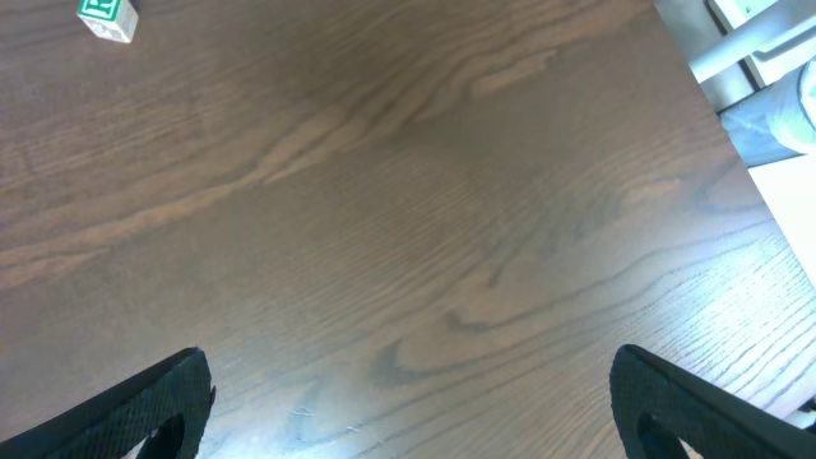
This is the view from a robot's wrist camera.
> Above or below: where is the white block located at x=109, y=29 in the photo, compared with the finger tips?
above
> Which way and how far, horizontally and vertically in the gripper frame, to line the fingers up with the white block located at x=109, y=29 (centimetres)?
left by 26.1 centimetres; up by 8.0 centimetres
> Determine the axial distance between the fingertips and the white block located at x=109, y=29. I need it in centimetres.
32.5 centimetres
